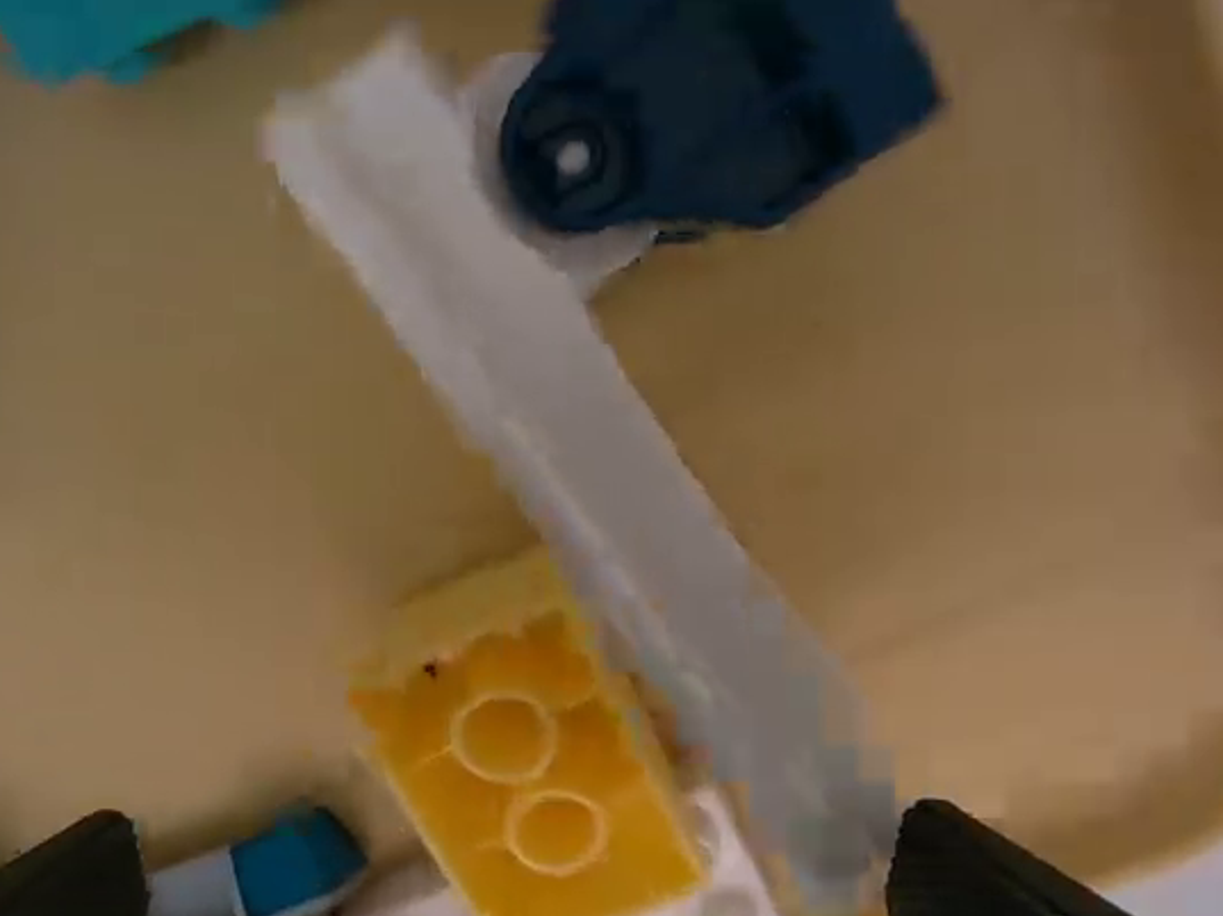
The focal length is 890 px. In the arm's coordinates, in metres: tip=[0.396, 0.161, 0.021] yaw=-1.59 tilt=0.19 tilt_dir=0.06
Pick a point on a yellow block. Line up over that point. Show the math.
Yellow block: pixel (522, 759)
Where the gripper would land: (520, 757)
Gap right in the image ≈ 0.001 m
Gap up in the image ≈ 0.000 m
Image right, in the arm's axes = (cos(yaw), sin(yaw)) = (cos(-1.59), sin(-1.59)) = (-0.019, -1.000)
Image up, in the arm's axes = (-sin(yaw), cos(yaw)) = (1.000, -0.019)
Move = gap right * image right + gap up * image up = 0.001 * (-0.019, -1.000) + 0.000 * (1.000, -0.019) = (0.000, -0.001) m
Goal = tip + move = (0.396, 0.161) + (0.000, -0.001) = (0.396, 0.160) m
Length of the move = sqrt(0.000^2 + (-0.001)^2) = 0.001 m
Lined up already (within 0.02 m)? 0.001 < 0.02, so yes
